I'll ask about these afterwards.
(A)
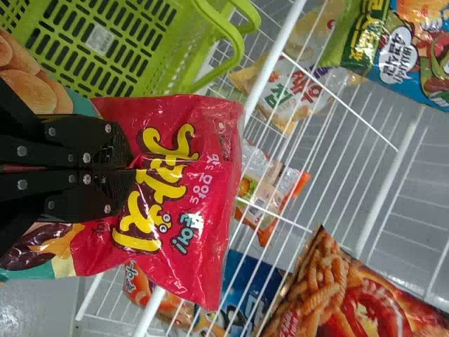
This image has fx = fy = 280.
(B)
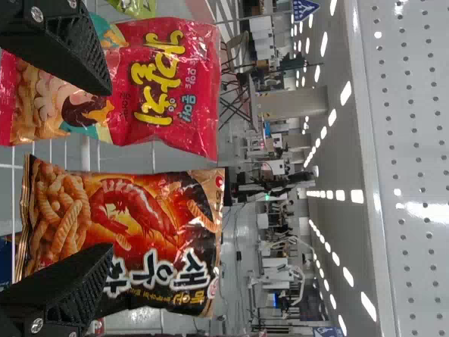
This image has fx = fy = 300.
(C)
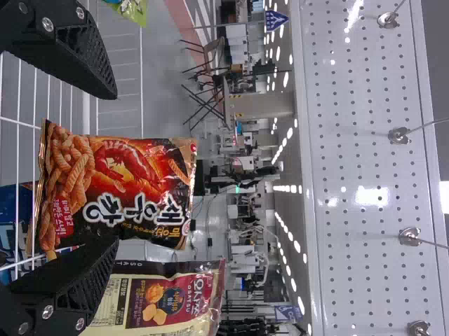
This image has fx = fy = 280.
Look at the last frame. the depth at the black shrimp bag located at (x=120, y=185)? 0.358 metres
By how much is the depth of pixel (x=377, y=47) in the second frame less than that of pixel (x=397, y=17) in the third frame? 0.084 metres
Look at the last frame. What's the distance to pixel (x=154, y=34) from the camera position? 3.324 metres
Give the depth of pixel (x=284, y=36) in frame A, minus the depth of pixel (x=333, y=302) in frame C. -0.100 metres
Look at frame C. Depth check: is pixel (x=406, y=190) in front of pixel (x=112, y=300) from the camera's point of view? no
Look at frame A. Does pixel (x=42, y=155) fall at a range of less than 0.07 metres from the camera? no
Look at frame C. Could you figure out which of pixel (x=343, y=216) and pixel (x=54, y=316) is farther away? pixel (x=343, y=216)
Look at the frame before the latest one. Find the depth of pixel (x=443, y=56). 0.314 metres
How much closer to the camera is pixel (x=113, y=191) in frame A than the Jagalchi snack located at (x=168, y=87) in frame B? 0.178 metres
